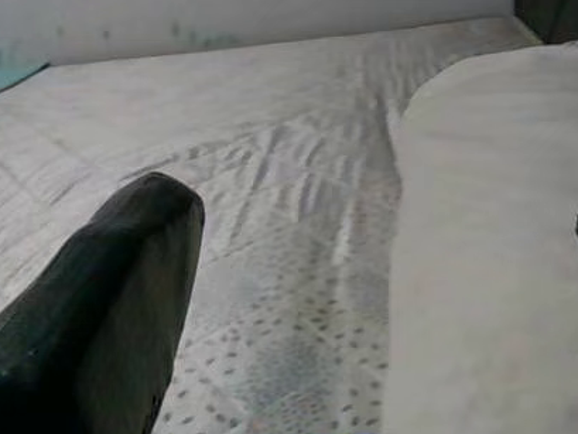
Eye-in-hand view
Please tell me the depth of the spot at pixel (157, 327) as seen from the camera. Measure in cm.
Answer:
about 8cm
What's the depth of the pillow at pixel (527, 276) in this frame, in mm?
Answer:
about 303mm
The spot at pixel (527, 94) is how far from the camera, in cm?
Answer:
about 47cm
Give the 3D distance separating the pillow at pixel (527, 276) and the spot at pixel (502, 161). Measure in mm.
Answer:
about 124mm
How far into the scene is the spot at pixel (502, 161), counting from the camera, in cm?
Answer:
about 40cm
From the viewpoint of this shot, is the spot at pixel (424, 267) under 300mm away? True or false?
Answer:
false
